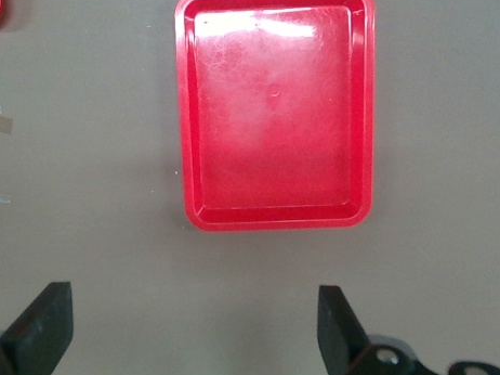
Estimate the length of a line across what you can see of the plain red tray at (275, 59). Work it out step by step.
Actual span ≈ 26.5 cm
Edge pixels: (179, 110), (373, 104)
Span in the image = √((373 - 179)² + (110 - 104)²) = 194 px
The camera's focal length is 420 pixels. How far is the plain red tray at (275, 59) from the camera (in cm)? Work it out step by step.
Distance = focal length · actual span / span in the image = 420 · 26.5 / 194 = 57.4 cm
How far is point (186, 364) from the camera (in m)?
0.667
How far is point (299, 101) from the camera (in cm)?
59.7
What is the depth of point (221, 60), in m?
0.589
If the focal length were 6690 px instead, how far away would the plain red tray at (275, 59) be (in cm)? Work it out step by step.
Distance = focal length · actual span / span in the image = 6690 · 26.5 / 194 = 913.8 cm
